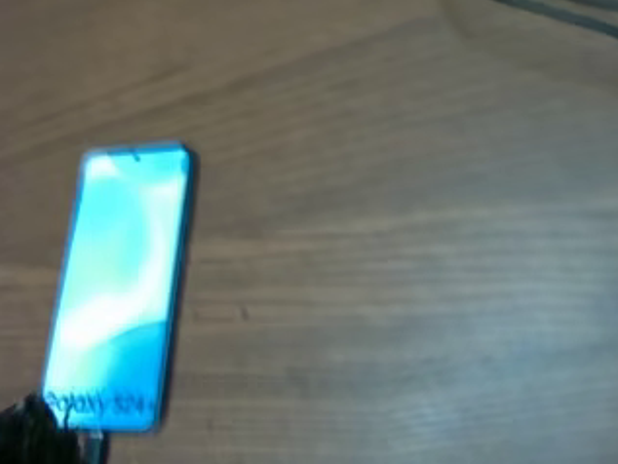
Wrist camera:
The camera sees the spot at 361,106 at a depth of 355 mm.
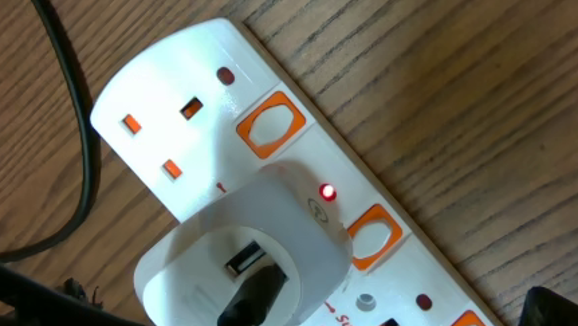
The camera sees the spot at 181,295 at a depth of 137 mm.
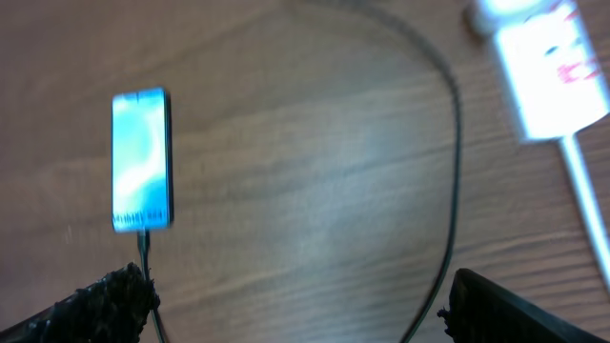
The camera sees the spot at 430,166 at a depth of 293 mm.
